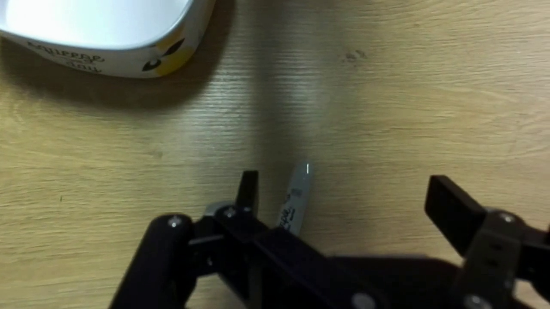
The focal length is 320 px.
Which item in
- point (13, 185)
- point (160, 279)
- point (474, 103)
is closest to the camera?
point (160, 279)

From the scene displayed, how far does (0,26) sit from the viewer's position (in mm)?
192

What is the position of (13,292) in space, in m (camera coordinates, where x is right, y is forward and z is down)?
(-0.188, 0.226, 0.098)

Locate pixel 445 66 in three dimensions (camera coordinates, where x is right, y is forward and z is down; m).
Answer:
(0.150, 0.282, -0.080)

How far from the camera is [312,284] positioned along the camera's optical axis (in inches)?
2.93

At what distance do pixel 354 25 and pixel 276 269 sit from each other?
25.6cm

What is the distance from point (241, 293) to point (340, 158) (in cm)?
17.3

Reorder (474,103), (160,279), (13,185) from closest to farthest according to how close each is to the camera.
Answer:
(160,279) → (13,185) → (474,103)

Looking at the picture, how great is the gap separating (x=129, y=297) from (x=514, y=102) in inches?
13.02

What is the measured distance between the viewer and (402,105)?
27.3cm

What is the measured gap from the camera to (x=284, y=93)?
10.53 inches

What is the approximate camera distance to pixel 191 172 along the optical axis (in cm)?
25.0

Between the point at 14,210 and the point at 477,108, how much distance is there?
38.3 centimetres

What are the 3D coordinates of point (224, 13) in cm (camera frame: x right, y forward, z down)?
(-4.6, 27.6, -12.4)

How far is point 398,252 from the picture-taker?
251mm

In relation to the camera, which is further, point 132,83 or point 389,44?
point 389,44

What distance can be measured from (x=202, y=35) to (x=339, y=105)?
12.8 centimetres

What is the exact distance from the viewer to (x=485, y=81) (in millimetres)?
282

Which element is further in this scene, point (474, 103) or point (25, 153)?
point (474, 103)

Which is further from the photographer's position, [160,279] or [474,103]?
[474,103]

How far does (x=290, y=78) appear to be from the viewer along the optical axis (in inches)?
10.63

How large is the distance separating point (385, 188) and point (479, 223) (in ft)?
0.461

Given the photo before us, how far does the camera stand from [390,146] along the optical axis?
10.47 inches
